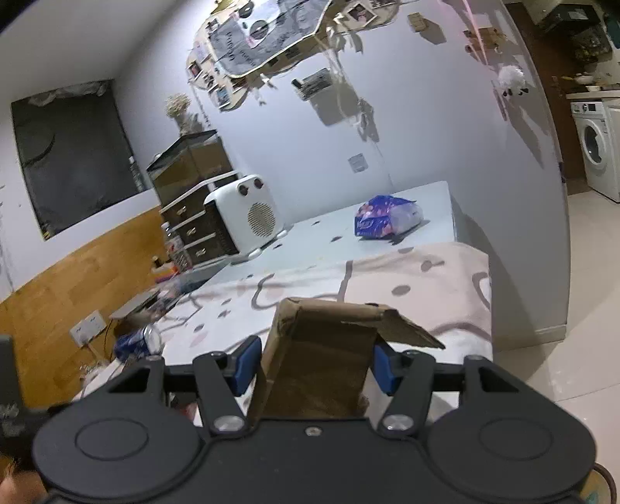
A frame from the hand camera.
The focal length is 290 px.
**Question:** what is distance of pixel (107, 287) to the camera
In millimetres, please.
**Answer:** 1041

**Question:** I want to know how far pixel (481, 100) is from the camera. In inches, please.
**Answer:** 25.8

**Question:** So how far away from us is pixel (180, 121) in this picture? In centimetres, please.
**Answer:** 99.4

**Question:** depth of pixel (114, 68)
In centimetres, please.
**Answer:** 102.4

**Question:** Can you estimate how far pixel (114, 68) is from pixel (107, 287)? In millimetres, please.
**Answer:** 1239

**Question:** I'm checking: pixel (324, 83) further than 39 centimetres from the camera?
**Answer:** Yes.

